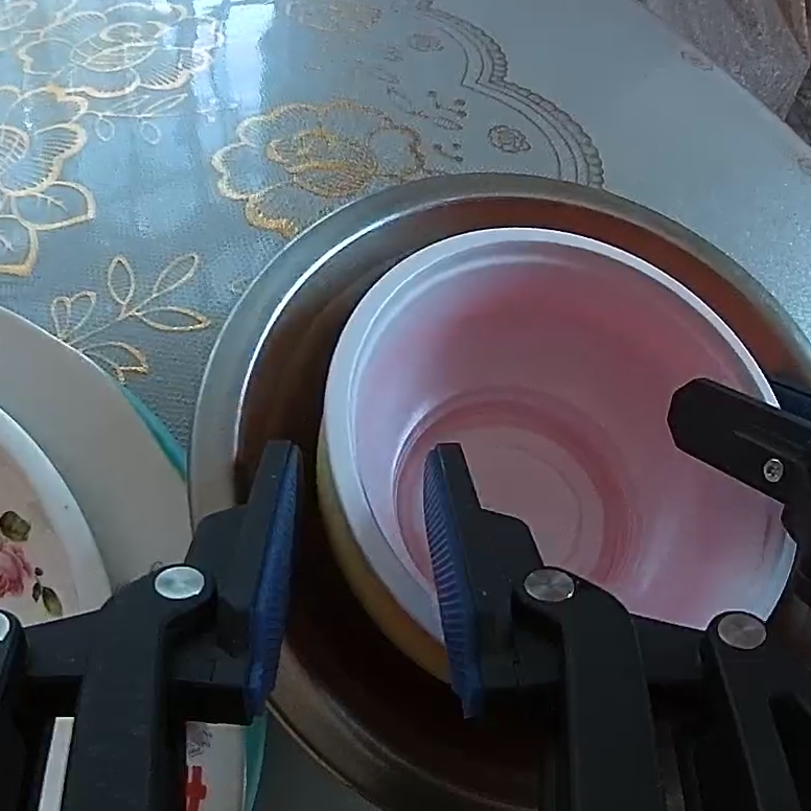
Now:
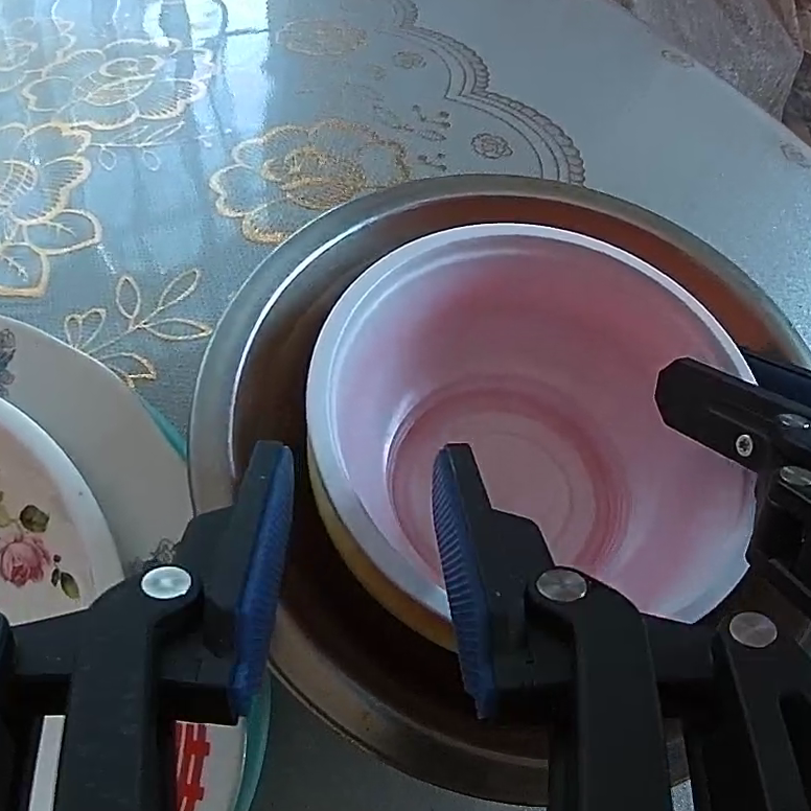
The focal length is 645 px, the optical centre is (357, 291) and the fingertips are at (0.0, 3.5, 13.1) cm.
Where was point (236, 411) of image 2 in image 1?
[244, 413]
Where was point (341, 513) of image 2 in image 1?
[351, 525]
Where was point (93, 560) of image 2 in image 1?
[77, 574]
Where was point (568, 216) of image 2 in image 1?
[595, 224]
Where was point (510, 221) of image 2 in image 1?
[537, 226]
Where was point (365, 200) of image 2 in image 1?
[385, 193]
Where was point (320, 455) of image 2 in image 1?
[336, 463]
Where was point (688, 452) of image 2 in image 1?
[701, 476]
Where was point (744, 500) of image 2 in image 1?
[769, 528]
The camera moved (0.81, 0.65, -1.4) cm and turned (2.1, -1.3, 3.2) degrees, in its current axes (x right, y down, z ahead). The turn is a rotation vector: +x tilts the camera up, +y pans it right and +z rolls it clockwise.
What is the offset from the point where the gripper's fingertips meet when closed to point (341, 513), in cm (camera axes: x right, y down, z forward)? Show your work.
Same point in image 1: (351, 525)
Lens distortion: too large to triangulate
Depth ≈ 11.6 cm
Right of the camera ≈ -0.3 cm
Down from the camera ≈ 4.2 cm
From the fingertips = (right, down, depth) - fingertips = (-0.3, 4.2, 11.6) - (0.0, 3.5, 13.1) = (-0.3, 0.7, -1.5) cm
Between the fingers? yes
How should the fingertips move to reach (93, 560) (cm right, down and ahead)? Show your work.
Same point in image 1: (77, 574)
Lens distortion: too large to triangulate
Depth ≈ 12.6 cm
Right of the camera ≈ -5.9 cm
Down from the camera ≈ 6.0 cm
From the fingertips = (right, down, depth) - fingertips = (-5.9, 6.0, 12.6) - (0.0, 3.5, 13.1) = (-5.9, 2.5, -0.5) cm
Between the fingers? no
